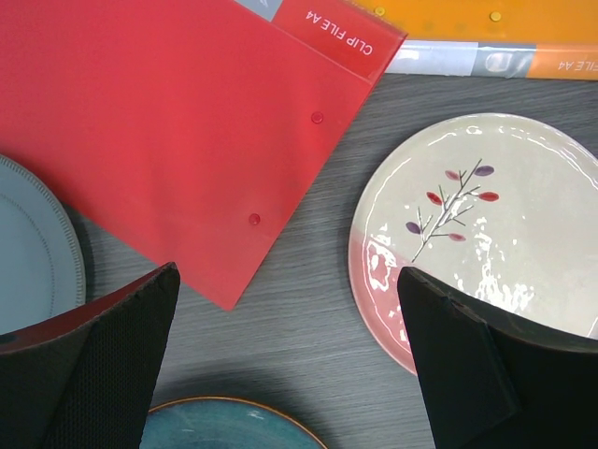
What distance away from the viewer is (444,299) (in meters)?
0.11

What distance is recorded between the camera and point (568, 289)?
274mm

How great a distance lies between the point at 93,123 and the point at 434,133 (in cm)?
26.2

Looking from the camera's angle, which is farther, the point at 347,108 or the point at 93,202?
the point at 93,202

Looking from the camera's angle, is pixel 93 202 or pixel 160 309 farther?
pixel 93 202

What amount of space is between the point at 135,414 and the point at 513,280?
27.1 cm

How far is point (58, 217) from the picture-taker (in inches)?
10.75

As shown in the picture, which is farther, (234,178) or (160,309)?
(234,178)

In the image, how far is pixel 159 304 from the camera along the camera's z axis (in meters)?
0.13

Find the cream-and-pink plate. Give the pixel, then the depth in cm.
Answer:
(476, 234), 27.6 cm

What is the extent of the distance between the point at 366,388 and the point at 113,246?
0.23 meters

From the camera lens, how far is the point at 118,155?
0.931 ft

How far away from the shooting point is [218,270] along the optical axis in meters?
0.28

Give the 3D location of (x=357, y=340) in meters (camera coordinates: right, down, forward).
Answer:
(0.045, 0.089, 0.284)

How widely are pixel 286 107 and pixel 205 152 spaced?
0.07m

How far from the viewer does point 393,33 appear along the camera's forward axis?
0.25 m

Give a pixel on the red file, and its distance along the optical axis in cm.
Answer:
(168,122), 27.7 cm

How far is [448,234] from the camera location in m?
0.28

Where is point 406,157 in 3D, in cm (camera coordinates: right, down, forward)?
(8.0, -5.2, 27.4)
